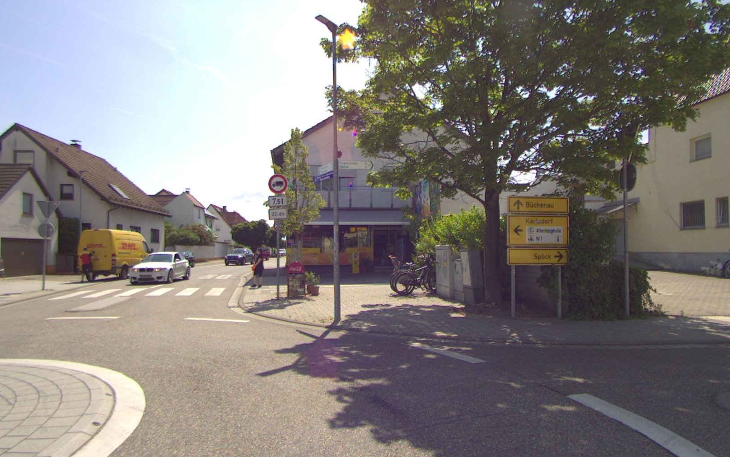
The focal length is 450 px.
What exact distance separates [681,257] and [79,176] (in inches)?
1447

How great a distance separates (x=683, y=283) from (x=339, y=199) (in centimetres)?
1509

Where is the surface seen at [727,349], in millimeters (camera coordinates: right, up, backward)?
(5275, -1703, -6713)

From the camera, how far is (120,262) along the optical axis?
926 inches

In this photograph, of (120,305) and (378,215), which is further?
(378,215)

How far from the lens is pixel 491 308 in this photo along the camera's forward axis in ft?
33.1

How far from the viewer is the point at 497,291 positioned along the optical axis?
11.9 meters

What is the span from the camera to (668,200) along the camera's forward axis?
2302 cm

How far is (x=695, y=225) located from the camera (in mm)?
21437

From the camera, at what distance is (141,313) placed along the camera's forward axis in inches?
401

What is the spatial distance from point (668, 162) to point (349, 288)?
18.2 m

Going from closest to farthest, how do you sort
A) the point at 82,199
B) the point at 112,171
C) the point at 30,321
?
the point at 30,321, the point at 82,199, the point at 112,171

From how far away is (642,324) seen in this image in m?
8.81

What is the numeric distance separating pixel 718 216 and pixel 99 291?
84.5 feet

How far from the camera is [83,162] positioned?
3524 cm

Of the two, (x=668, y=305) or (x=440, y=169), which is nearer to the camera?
(x=440, y=169)

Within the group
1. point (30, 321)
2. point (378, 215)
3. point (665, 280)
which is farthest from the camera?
point (378, 215)

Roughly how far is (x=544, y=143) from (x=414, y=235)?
28.3ft

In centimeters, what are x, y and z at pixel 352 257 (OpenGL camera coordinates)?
(-75, -154, -2486)

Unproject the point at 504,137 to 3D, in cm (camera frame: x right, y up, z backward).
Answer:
(386, 242, -1265)

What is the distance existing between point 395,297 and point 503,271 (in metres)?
3.08

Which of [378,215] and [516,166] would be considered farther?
[378,215]

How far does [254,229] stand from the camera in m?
57.2
